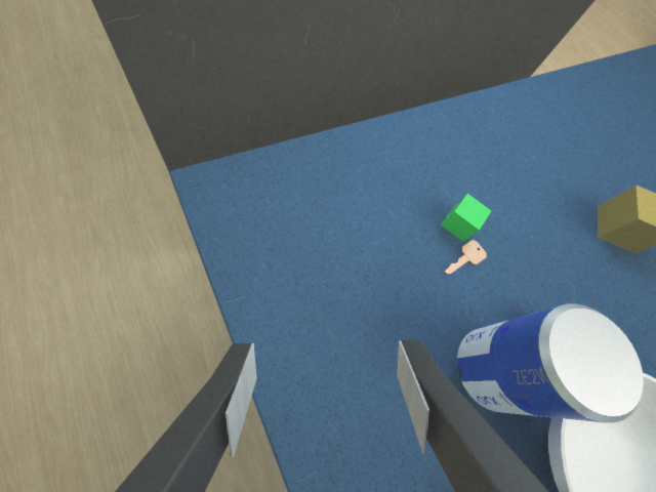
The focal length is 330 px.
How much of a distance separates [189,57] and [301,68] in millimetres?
183

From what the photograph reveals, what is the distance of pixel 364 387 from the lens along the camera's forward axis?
285mm

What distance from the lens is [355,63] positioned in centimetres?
59.4

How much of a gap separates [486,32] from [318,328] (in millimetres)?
730

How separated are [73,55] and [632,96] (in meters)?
1.62

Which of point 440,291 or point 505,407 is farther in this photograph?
point 440,291

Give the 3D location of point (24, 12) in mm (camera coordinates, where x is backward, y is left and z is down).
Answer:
(-1220, 1132, -868)

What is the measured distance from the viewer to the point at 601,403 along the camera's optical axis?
0.20 m

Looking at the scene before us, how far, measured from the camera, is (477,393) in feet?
0.92

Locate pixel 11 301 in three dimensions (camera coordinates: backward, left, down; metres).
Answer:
(-0.839, 0.811, 0.143)

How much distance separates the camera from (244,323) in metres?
0.29

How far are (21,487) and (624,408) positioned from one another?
1067 millimetres

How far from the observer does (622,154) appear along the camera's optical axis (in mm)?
470

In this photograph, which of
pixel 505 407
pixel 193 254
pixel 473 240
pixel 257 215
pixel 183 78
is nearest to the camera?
pixel 505 407

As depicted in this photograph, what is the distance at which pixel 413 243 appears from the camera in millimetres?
351

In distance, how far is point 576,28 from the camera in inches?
73.26
